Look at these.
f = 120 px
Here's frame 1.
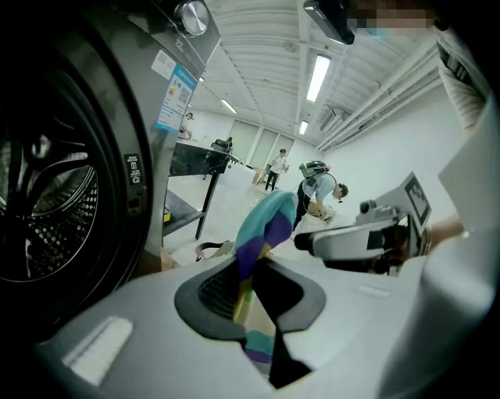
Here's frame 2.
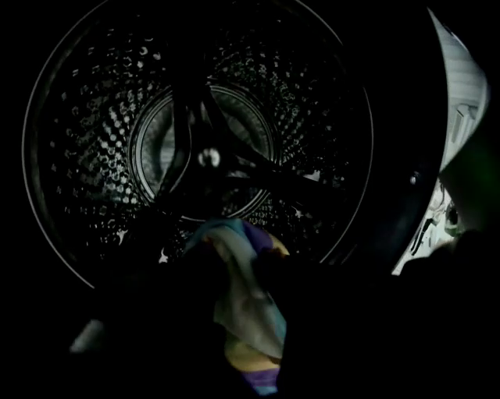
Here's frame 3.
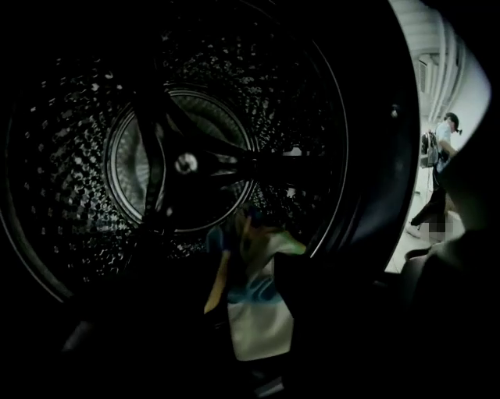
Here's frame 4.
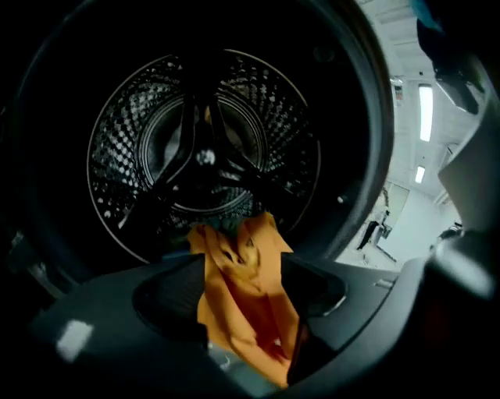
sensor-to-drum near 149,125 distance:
30 centimeters
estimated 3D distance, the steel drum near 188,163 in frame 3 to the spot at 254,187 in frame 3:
26 centimeters
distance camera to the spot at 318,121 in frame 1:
292 centimeters
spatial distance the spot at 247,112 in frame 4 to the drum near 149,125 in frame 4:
37 centimeters
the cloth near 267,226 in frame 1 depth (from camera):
9 centimeters
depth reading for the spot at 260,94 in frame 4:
28 centimeters
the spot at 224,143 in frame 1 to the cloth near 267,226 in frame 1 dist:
340 centimeters
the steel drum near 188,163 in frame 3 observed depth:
36 centimeters
